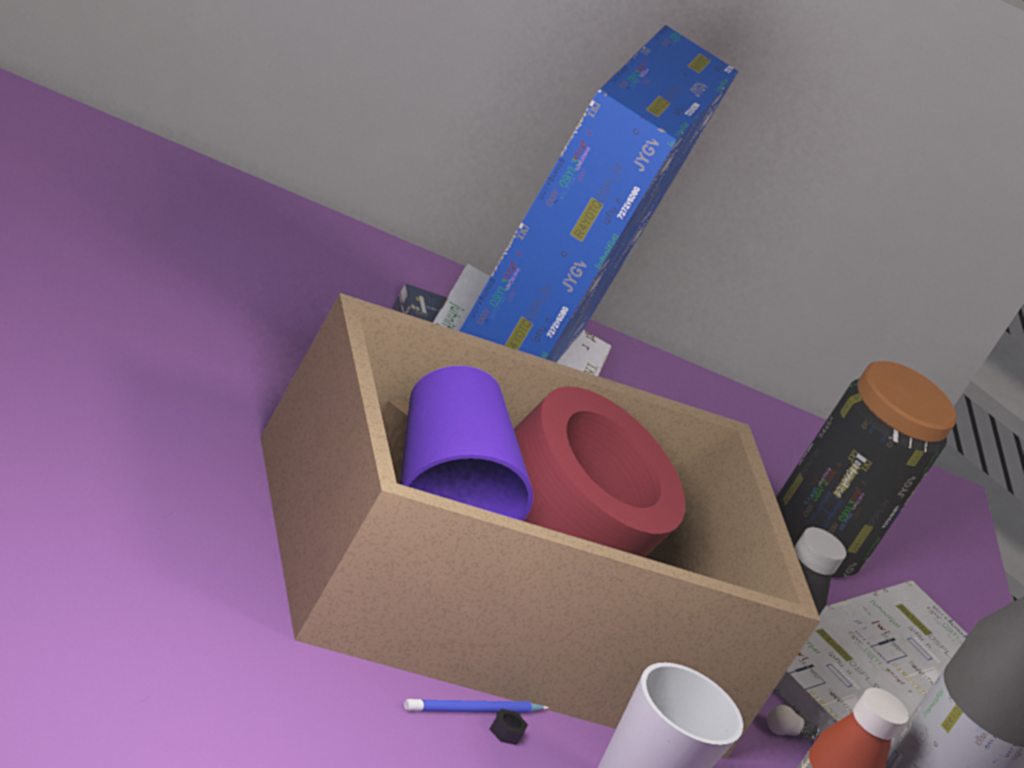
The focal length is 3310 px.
**I'd like to know the distance between the pen @ column 470, row 706 and the nut @ column 508, row 726.**
~0.03 metres.

**how far the spot at column 863, row 500 from the spot at column 948, row 463**
~1.26 metres.

**Which one's nearer, the jar @ column 868, row 459 or the cup @ column 465, row 443?**
The cup.

**For my depth test, please say which of the spot at column 948, row 463 and the pen @ column 470, row 706 is the farther object.**
The spot at column 948, row 463.

**I want to know how far the nut @ column 508, row 726 is from the camera.**
~1.98 metres.

**What's the camera's distance to the spot at column 280, row 401?**
~2.11 metres.

